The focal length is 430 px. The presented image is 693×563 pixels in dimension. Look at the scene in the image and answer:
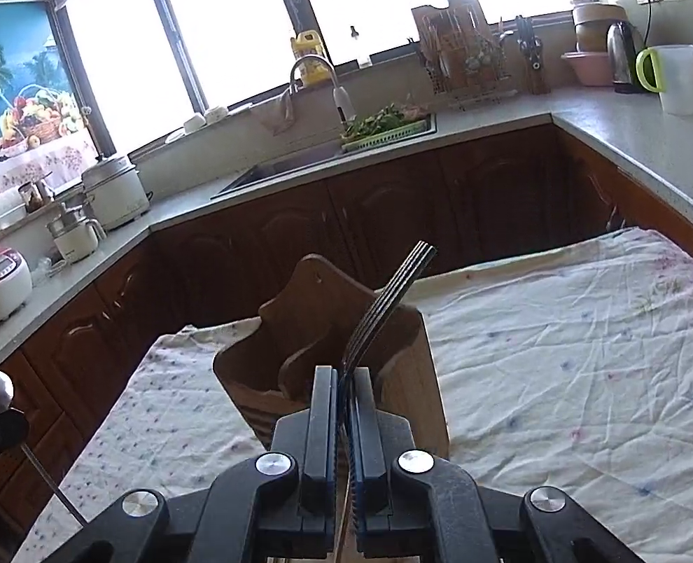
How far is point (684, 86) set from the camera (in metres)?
0.68

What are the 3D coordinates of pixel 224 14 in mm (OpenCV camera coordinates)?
(-590, -1295, 1747)

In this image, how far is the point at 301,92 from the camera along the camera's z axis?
5.484 ft

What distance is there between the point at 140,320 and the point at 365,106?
3.900ft

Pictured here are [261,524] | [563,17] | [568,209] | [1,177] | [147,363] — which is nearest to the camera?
[261,524]

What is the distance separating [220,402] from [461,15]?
1.48m

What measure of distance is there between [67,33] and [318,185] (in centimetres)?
196.1

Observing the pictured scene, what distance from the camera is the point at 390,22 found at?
163.4cm

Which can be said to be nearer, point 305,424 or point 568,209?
point 305,424

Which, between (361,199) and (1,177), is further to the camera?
(1,177)

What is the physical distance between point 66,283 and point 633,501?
1460mm

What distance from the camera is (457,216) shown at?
1.27 m

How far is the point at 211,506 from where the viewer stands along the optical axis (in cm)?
6.7

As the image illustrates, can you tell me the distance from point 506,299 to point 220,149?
1720 millimetres

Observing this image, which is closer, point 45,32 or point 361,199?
point 361,199

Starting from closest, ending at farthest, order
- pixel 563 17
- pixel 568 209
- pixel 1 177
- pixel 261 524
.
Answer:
pixel 261 524 < pixel 568 209 < pixel 563 17 < pixel 1 177

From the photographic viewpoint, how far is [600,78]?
116.6 centimetres

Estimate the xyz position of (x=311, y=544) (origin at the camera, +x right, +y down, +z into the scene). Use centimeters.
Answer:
(-0.6, 4.9, 7.0)

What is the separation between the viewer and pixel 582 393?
32.7cm

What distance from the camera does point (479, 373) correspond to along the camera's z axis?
1.321ft

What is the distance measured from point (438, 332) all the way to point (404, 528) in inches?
16.44

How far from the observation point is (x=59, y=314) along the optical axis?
1057 mm

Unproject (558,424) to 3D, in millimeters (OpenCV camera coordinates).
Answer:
(174, 119, 312)
